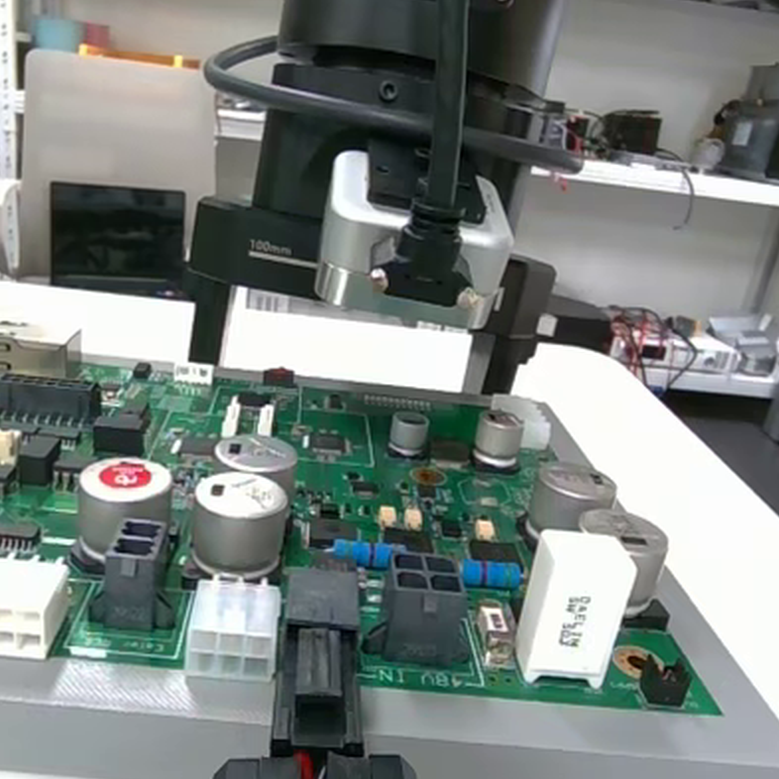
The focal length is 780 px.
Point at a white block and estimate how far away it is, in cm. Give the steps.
Position in the image: (573, 605)
Opposite edges: (559, 676), (591, 535)
Size in the image = √((591 - 559)² + (676 - 535)²) = 145 px
Actual size ≈ 2.5 cm
Depth = focal length · actual size / size in the image = 780 · 2.5 / 145 = 13.4 cm
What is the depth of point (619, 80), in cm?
273.5
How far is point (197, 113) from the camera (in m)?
1.754
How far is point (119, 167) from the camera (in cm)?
173.0
